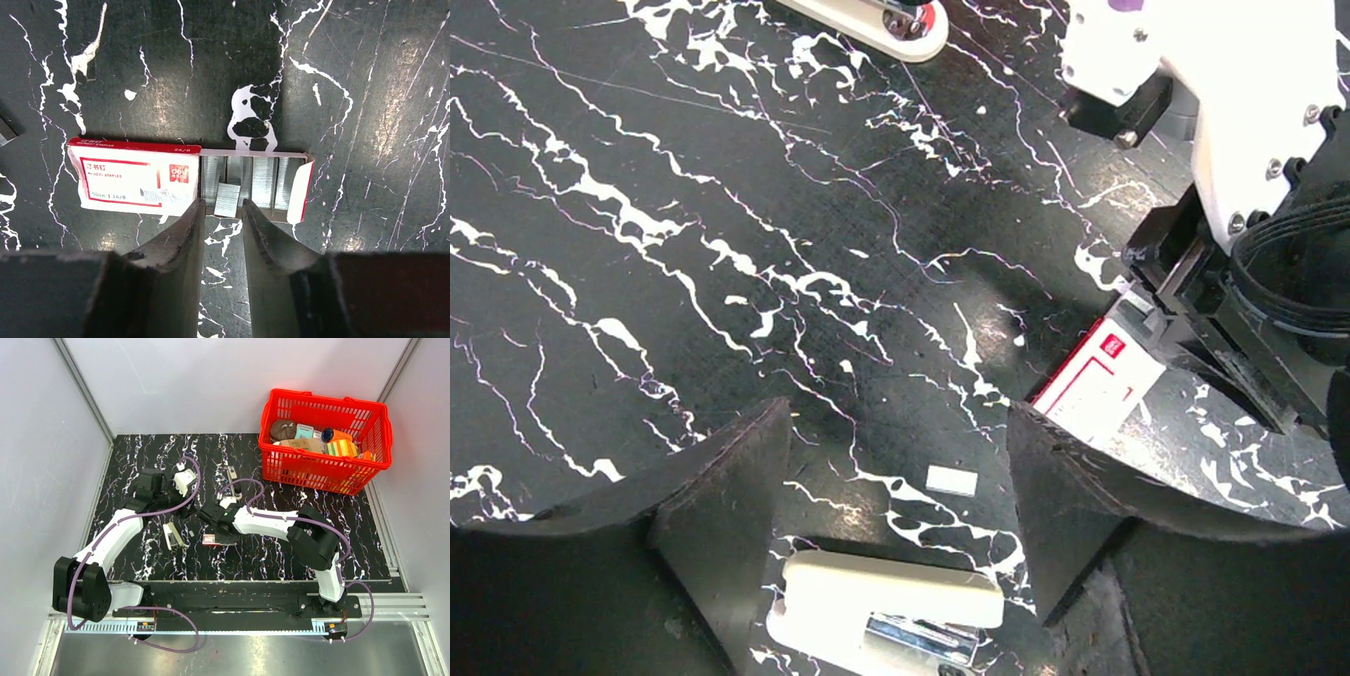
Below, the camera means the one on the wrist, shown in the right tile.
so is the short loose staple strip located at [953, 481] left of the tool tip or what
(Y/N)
N
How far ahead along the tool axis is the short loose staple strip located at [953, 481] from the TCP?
about 46 mm
